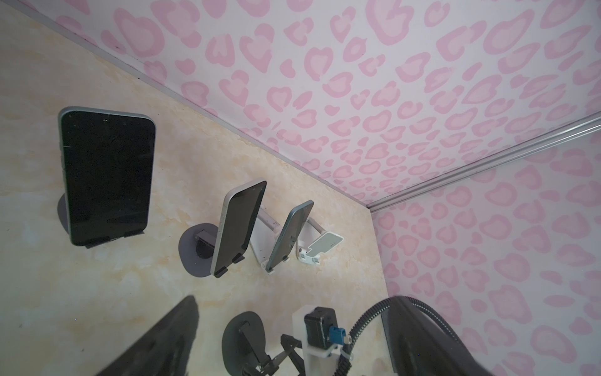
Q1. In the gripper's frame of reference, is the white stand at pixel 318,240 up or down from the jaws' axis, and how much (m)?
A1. The up/down move of the end effector in its own frame that lines it up with the white stand at pixel 318,240 is 0.230 m down.

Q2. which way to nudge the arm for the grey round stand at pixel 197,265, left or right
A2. Going by the photo, left.

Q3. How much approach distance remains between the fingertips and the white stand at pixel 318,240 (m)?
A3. 0.314 m or so.

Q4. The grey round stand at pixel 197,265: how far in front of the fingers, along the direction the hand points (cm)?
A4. 19.3 cm from the fingertips.

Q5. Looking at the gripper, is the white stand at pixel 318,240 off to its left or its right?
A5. Pretty sure it's right.

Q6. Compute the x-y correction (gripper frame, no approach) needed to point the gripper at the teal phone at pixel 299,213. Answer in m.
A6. The in-plane displacement from the gripper axis to the teal phone at pixel 299,213 amounts to 0.010 m to the right and 0.116 m down.

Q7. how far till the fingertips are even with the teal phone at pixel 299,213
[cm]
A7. 24.7 cm in the pointing direction.

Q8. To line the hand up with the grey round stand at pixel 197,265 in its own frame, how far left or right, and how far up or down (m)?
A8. It's 0.159 m to the left and 0.176 m down in the gripper's frame.

